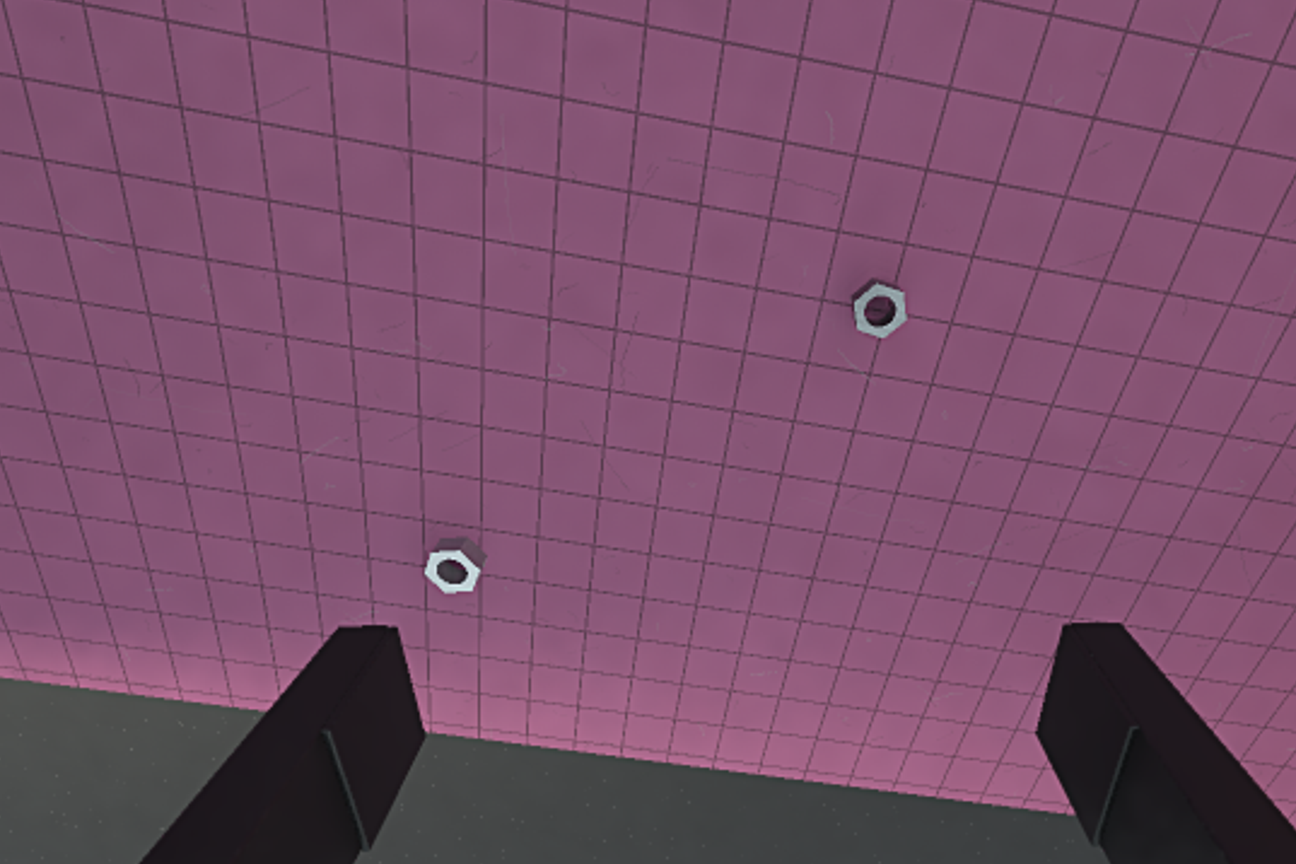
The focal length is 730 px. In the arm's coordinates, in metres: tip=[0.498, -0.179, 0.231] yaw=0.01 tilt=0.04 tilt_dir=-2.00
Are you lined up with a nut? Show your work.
Nut: at (889, 317)
Where the gripper would land: (737, 357)
Error right in the picture ≈ 0.050 m
Error up in the picture ≈ 0.015 m
Picture right, in the arm's axes = (cos(yaw), sin(yaw)) = (cos(0.01), sin(0.01)) = (1.000, 0.010)
Picture up, in the arm's axes = (-sin(yaw), cos(yaw)) = (-0.010, 1.000)
Move = error right × picture right + error up × picture up = 0.050 × (1.000, 0.010) + 0.015 × (-0.010, 1.000) = (0.050, 0.015) m
Target = tip + move = (0.498, -0.179) + (0.050, 0.015) = (0.548, -0.164) m
Distance to move = √(0.050² + 0.015²) = 0.052 m
Lined up (within 0.02 m)? 0.052 ≥ 0.02, so no
